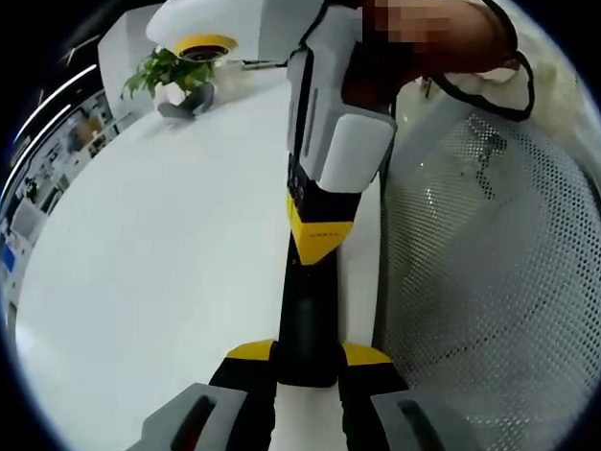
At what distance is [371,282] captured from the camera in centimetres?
14.4

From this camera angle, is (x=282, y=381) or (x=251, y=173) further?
(x=251, y=173)

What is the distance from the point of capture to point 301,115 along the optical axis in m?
0.088

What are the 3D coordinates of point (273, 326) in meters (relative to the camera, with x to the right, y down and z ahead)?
(-0.019, 0.070, 0.127)

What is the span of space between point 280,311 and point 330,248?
0.064 meters

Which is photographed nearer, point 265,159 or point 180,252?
point 180,252

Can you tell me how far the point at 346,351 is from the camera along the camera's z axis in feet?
0.281

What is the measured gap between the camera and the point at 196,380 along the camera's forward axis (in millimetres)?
99

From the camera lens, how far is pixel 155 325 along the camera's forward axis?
0.124 meters

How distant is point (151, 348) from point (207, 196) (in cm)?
17.3

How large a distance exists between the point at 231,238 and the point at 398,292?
0.151m

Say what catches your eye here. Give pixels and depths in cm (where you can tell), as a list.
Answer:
- white mesh chair (492, 263)
- white table (166, 263): 16.3 cm
- small potted plant (171, 76)
- yellow ring (204, 48)
- slim black remote control (305, 316): 11.8 cm

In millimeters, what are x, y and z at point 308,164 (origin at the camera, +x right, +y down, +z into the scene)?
(3, -21, 69)

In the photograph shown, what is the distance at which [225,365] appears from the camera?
7.1 centimetres

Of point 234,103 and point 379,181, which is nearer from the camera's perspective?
point 379,181

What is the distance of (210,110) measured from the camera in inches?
18.19

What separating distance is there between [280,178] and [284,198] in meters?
0.034

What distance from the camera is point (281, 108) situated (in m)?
0.400
